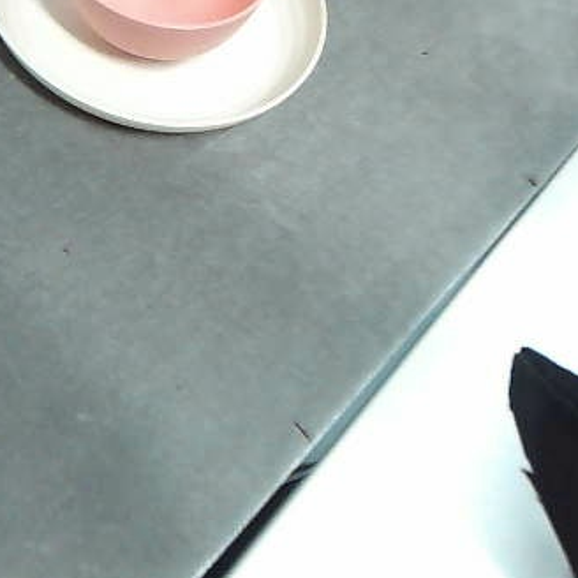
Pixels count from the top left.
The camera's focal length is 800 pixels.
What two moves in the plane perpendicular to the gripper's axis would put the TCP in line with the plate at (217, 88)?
It's 0.1 centimeters to the left and 3.8 centimeters down.

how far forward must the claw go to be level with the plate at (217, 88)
The plate at (217, 88) is 33.9 centimeters ahead.

